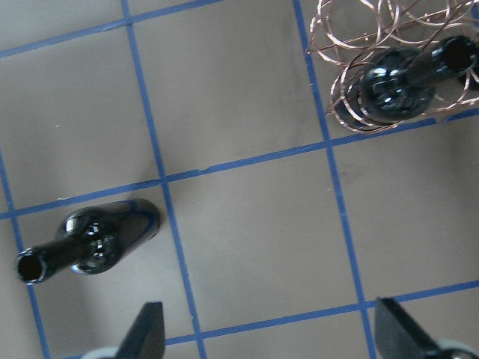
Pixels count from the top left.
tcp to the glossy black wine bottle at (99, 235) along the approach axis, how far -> 180mm
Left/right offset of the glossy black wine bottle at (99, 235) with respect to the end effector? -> Left: 152mm
